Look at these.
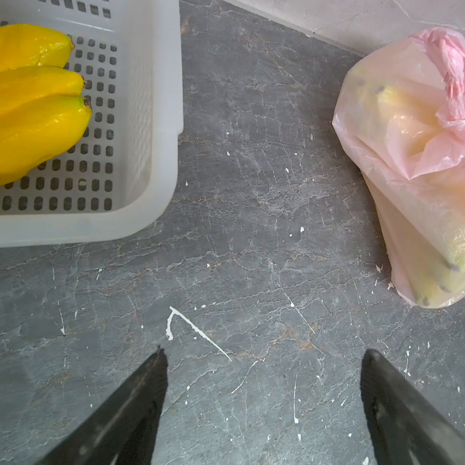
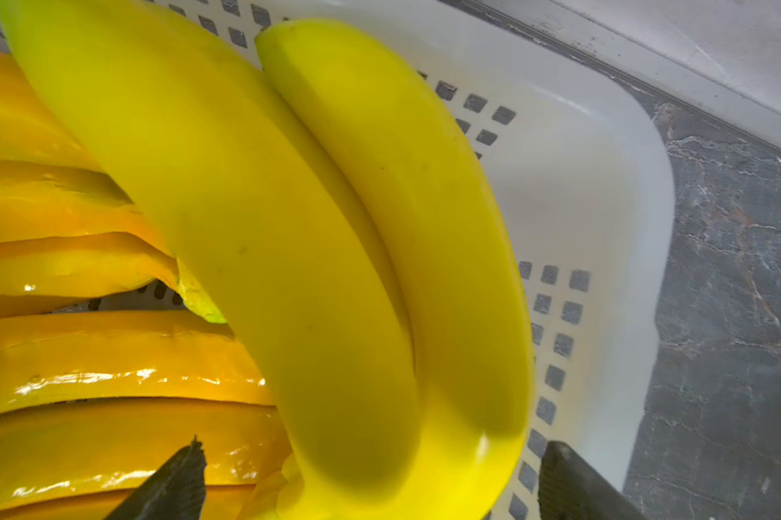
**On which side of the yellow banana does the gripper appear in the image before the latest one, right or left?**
right

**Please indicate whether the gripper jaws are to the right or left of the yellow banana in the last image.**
right

